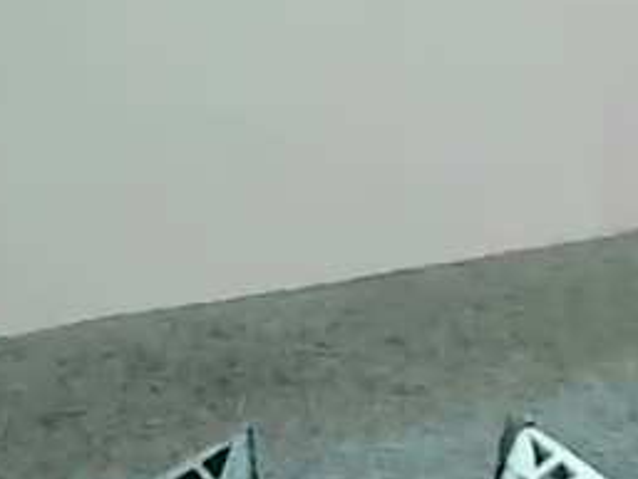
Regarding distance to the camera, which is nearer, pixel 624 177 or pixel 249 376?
pixel 249 376

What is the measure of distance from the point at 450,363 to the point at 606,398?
0.07m

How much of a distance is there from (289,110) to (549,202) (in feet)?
0.51

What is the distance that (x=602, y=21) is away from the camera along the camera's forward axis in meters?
0.53

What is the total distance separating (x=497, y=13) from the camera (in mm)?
505

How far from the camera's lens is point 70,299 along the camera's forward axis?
1.583ft

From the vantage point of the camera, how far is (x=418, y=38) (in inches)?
19.46

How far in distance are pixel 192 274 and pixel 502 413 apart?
0.15 meters

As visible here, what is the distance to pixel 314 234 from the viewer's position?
515 mm

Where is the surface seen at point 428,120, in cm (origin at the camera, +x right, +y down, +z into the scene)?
(5.0, -5.4, 51.4)

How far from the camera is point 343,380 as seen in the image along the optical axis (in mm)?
473

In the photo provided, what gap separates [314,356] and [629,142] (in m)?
0.20

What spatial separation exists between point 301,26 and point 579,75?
0.15 meters

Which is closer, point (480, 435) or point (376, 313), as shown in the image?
point (480, 435)

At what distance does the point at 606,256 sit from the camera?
604 mm

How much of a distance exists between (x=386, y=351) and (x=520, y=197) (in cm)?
11.5

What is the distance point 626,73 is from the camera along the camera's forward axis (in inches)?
21.62

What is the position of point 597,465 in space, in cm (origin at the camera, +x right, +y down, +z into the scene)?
(10.7, 8.7, 42.7)

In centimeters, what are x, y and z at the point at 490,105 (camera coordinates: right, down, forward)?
(8.0, -6.2, 52.5)

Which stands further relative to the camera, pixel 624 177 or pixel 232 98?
pixel 624 177

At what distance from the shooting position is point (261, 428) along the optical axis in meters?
0.44
